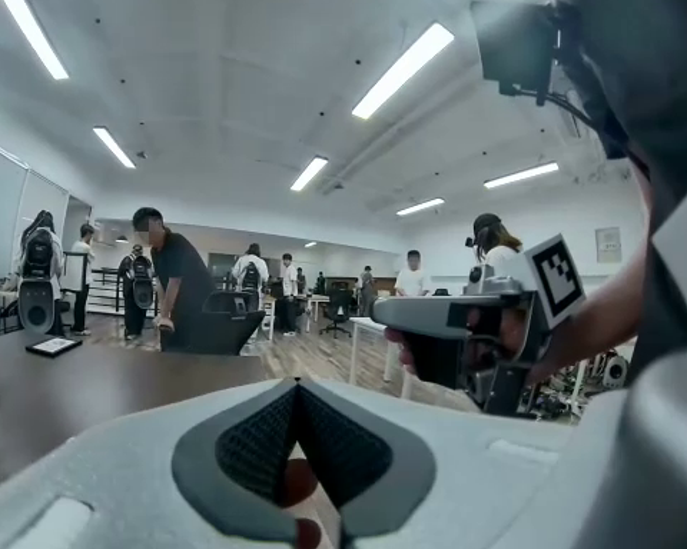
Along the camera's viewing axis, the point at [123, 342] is 2.10 m out.
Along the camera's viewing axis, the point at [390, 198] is 5.55 m out.
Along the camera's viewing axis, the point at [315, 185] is 5.20 m out.
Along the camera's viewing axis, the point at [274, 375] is 2.31 m out.
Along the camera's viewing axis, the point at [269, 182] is 4.90 m out.
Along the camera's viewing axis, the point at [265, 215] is 4.94 m out.
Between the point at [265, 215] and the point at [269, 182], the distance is 0.85 m.
